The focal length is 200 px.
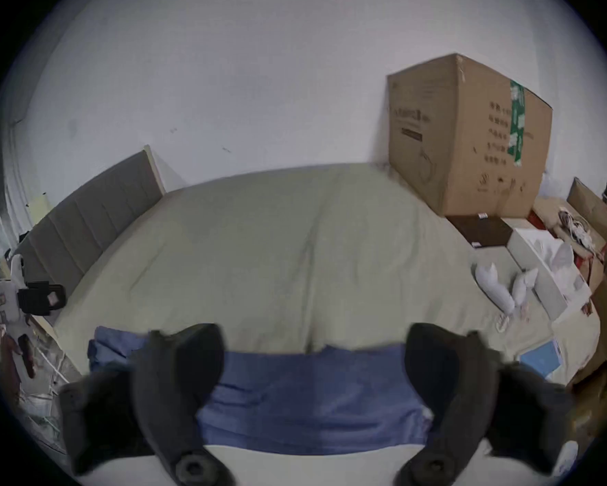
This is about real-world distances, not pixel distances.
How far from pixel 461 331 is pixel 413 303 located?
0.11 m

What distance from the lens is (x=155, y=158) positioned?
100.5 cm

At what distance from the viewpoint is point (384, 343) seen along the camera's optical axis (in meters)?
0.26

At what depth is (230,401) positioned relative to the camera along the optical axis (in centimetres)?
20.7

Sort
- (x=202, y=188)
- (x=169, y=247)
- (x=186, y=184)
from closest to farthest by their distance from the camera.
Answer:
(x=169, y=247)
(x=202, y=188)
(x=186, y=184)

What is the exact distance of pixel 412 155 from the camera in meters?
0.65

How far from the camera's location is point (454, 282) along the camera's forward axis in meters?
0.32

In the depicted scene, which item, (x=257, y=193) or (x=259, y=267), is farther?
(x=257, y=193)

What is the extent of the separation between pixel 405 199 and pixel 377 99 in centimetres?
60.8

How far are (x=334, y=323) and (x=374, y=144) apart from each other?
977mm

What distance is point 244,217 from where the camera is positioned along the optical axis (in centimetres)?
62.3

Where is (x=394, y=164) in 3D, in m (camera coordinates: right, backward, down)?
(0.468, -0.879, -0.406)

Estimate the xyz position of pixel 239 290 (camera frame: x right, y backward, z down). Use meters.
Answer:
(-0.133, -0.382, 0.098)

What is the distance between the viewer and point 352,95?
778 mm

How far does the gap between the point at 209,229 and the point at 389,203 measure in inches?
23.51

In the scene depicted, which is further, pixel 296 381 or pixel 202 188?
pixel 202 188

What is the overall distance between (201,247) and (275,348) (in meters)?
0.39

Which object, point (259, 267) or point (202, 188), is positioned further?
point (202, 188)

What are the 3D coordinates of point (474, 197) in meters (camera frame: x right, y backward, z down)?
(0.539, -0.447, -0.144)

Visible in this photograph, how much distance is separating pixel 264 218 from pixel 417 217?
1.534 feet

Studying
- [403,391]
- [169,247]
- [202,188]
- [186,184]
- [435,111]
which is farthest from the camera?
[186,184]

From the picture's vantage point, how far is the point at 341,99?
2.621 feet

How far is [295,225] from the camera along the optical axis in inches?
21.47
